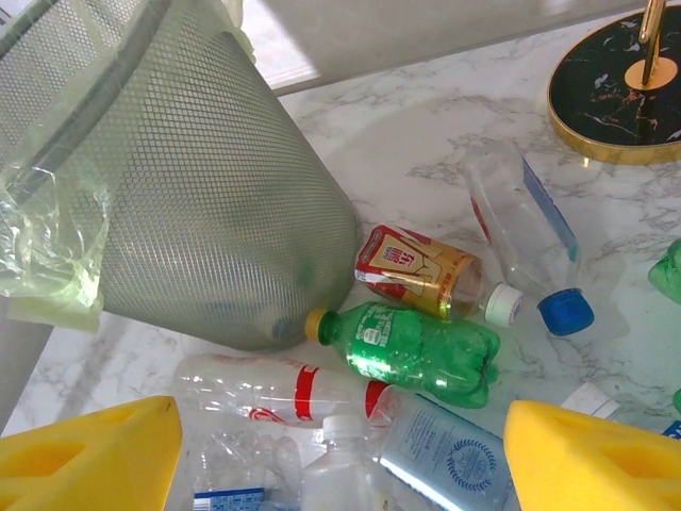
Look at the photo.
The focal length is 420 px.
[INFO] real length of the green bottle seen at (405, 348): 16.0cm
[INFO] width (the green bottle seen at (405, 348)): 5.6cm
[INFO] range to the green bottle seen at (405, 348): 30.5cm
